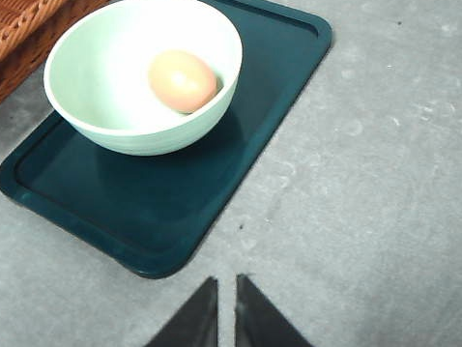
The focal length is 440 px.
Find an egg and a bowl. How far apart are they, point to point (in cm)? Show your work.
Egg: at (182, 79), depth ≈ 30.7 cm
Bowl: at (96, 74), depth ≈ 33.3 cm
Gap across the image ≈ 6.9 cm
Depth gap = 33.3 − 30.7 = 2.6 cm
Distance = √(gap across the image² + depth gap²) = √(6.9² + 2.6²) = 7.4 cm
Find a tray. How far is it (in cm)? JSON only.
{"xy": [145, 210], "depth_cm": 30.3}
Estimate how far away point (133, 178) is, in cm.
31.8
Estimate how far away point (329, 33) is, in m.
0.374
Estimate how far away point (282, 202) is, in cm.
30.2
